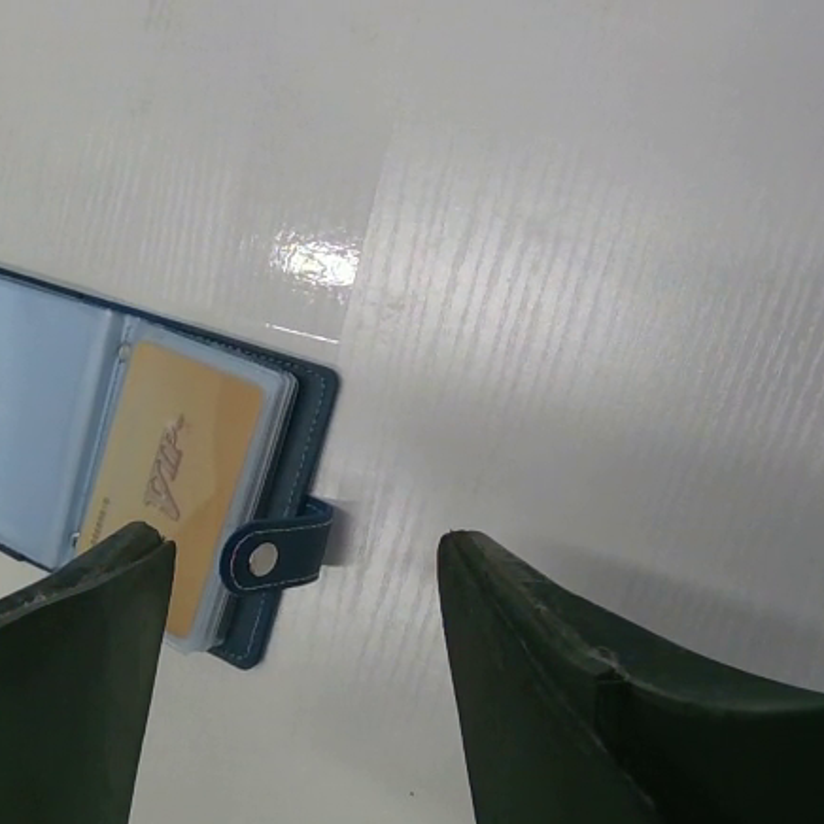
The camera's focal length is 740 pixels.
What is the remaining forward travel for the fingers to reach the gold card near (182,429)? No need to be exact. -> 0.07 metres
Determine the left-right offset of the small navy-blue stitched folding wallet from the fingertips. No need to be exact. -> 0.09 metres left
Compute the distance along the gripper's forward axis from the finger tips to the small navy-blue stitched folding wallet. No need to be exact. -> 0.11 metres
